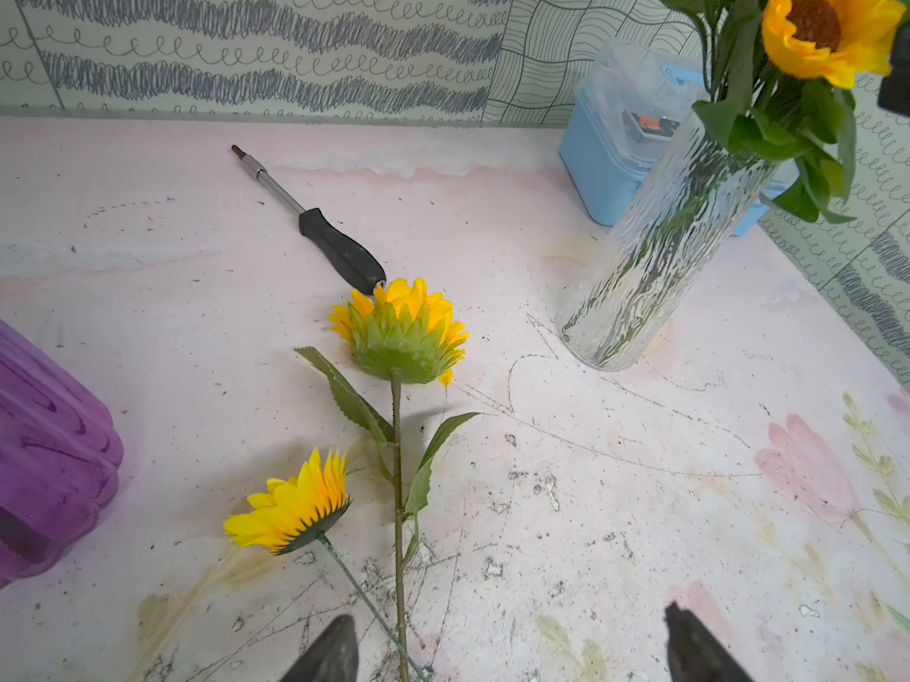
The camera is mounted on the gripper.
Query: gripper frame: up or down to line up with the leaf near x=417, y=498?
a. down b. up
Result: a
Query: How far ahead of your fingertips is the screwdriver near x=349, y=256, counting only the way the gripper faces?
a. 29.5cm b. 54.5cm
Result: a
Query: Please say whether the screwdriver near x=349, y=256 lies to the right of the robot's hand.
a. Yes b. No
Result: b
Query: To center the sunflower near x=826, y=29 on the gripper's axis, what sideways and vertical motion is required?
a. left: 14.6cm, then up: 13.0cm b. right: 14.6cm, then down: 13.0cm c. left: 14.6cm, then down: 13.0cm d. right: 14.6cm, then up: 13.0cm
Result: d
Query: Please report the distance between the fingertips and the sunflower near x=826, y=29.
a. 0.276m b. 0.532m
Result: a
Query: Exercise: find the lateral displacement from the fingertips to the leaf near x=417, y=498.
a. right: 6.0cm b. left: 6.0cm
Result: b
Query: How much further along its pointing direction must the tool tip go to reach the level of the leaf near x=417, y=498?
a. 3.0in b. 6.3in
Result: b
